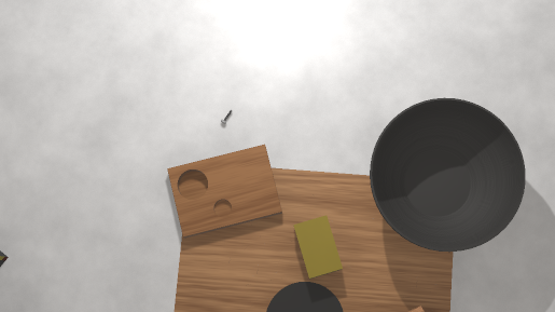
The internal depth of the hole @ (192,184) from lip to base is 1.1cm.
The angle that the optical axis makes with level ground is 78 deg.
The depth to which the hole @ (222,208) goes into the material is 0.5cm.
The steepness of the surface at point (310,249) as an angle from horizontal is 0 deg.
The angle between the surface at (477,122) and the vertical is 25 deg.
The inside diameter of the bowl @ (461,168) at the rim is 17.1cm.
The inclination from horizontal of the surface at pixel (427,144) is 35 deg.
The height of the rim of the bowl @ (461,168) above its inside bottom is 6.8cm.
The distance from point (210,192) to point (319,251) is 14.9cm.
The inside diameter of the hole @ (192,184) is 3.7cm.
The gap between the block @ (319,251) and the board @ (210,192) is 2.2cm.
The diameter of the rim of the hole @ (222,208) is 2.2cm.
